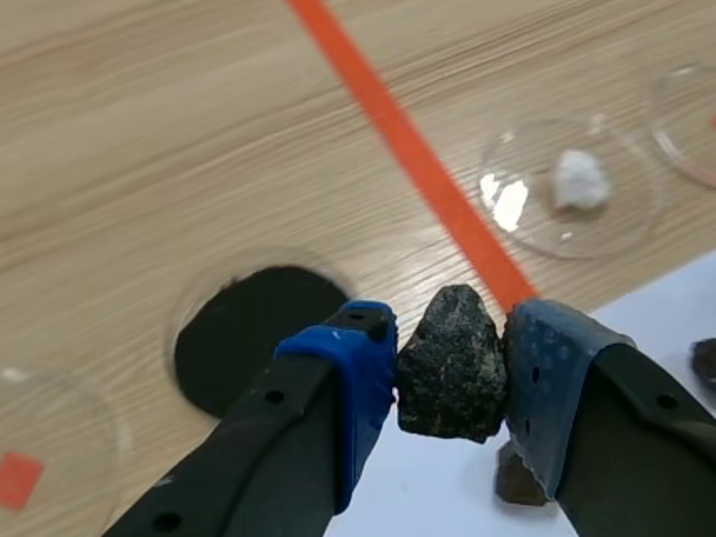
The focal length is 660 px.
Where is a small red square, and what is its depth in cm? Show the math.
Position in the image: (15, 477)
Edges: (1, 503), (25, 456)
Size in pixels = √((25 − 1)² + (503 − 456)²) = 53 px
Actual size ≈ 2.0 cm
Depth = focal length × actual size / size in pixels = 660 × 2.0 / 53 = 24.9 cm
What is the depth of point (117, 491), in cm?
26.5
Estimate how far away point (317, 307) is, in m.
0.301
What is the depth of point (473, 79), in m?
0.374
